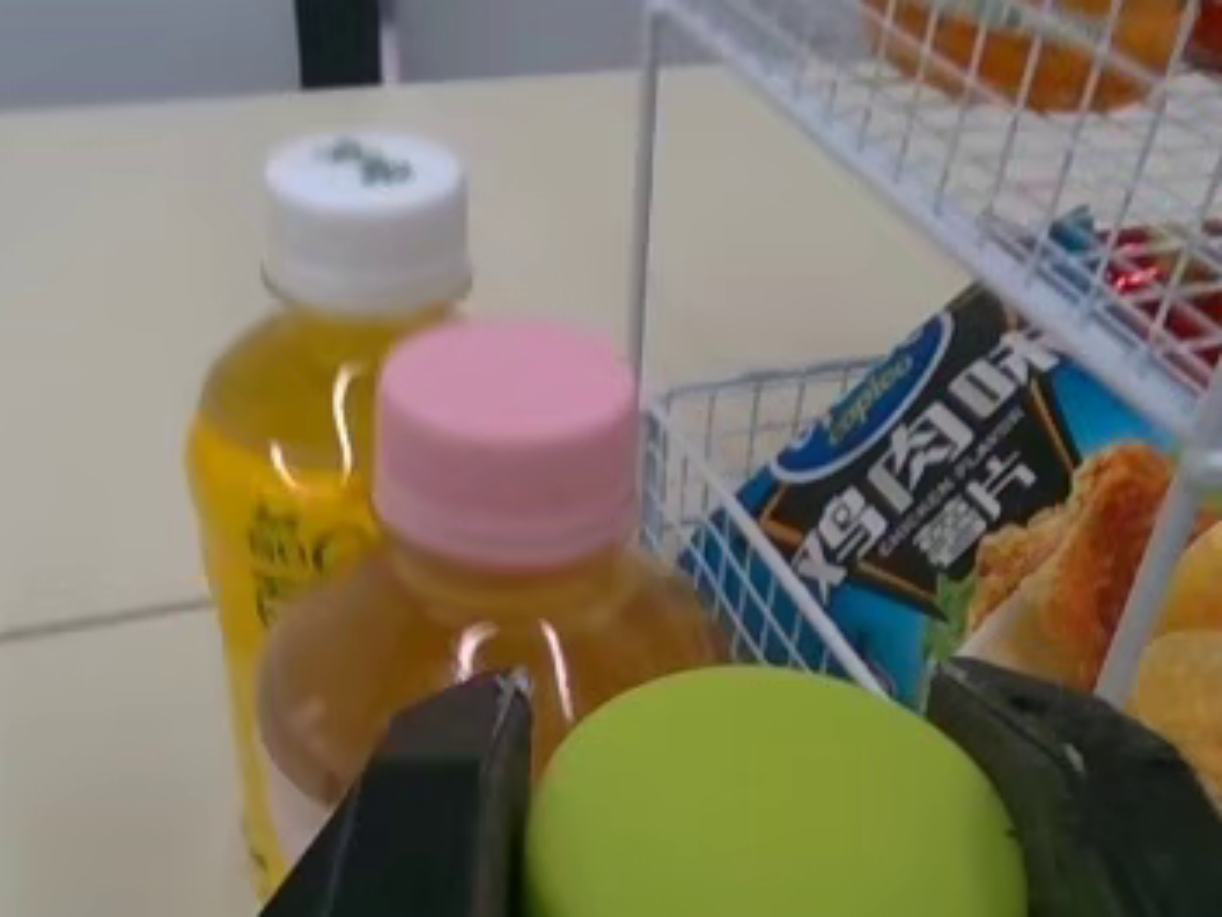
will need to grip the white cap, how wide is it
Report lengths in millimeters. A rough figure will do. 28 mm
Please report the distance between the lens and the white cap. Report lengths in millimeters. A rough figure will do. 189 mm
